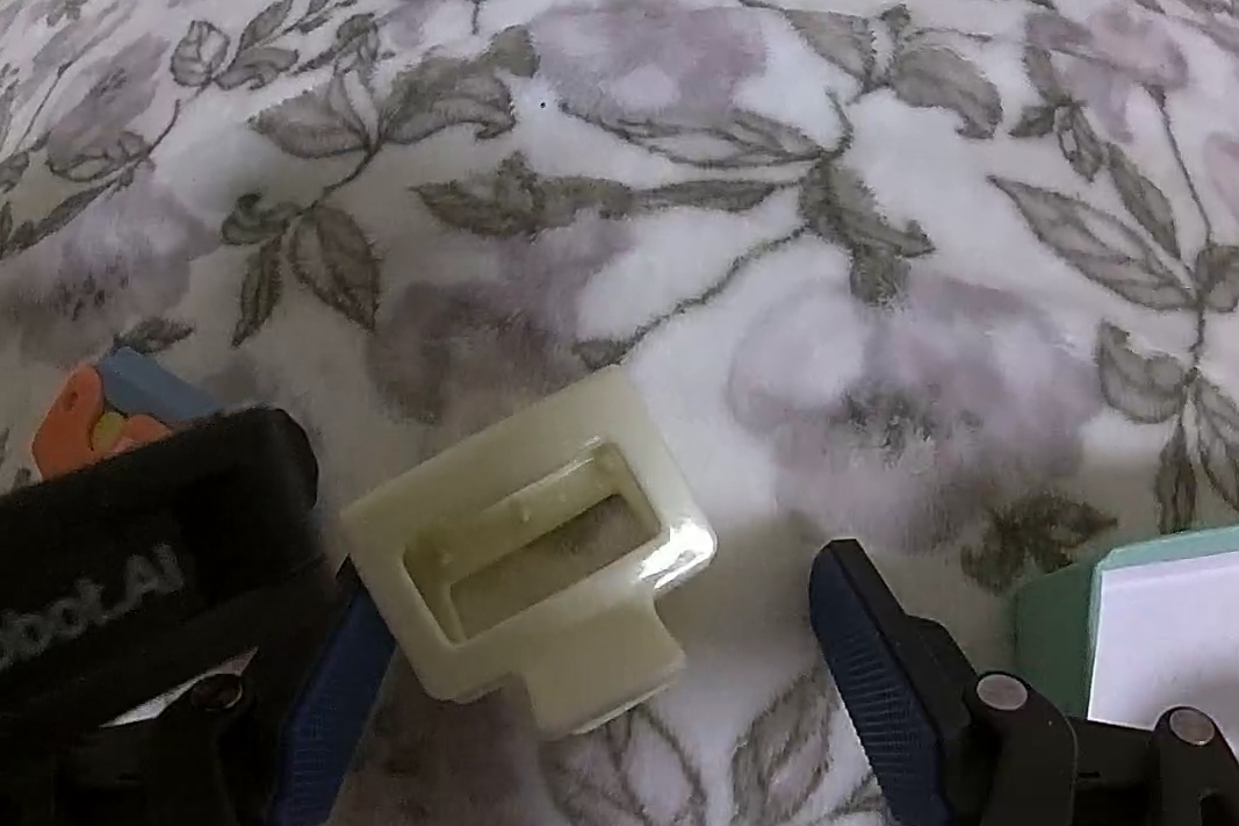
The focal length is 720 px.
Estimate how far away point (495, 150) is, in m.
0.167
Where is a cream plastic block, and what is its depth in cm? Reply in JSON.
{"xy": [524, 555], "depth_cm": 12.5}
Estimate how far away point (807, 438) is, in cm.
13.0
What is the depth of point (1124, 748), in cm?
6.1
